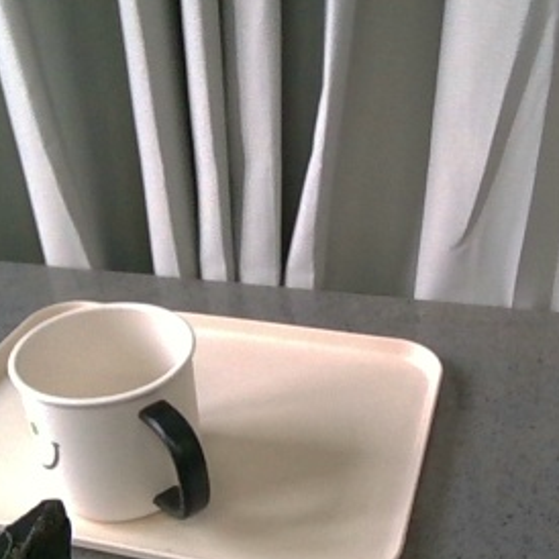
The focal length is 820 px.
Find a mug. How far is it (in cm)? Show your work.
Position in the image: (103, 376)
Edge pixels: (97, 304), (118, 520)
Size in pixels = sqrt((118 - 97)**2 + (520 - 304)**2) = 217 px
Real size ~ 11.9 cm
Depth = focal length * real size / size in pixels = 820 * 11.9 / 217 = 45.0 cm
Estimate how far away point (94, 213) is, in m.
0.675
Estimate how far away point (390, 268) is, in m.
0.649
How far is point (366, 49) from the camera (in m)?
0.546
